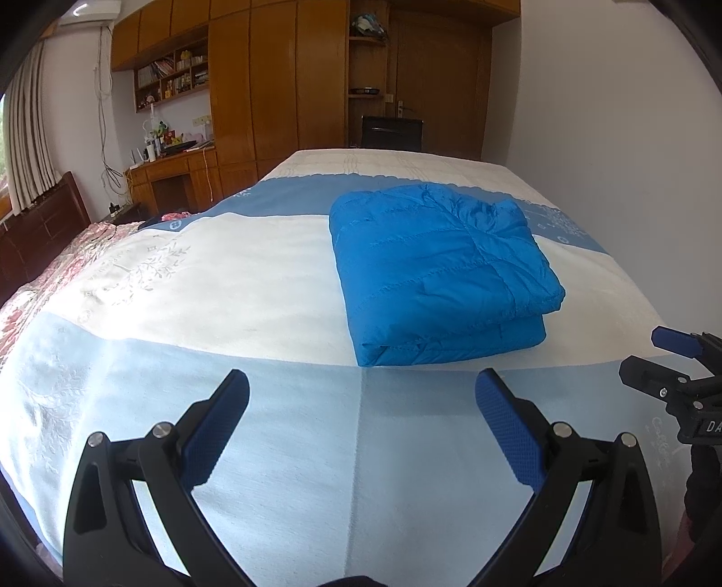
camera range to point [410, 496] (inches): 6.4
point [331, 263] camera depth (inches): 15.5
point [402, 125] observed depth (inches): 64.2
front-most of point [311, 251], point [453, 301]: point [453, 301]
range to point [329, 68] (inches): 57.3
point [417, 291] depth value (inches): 6.8
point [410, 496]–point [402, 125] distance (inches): 77.9
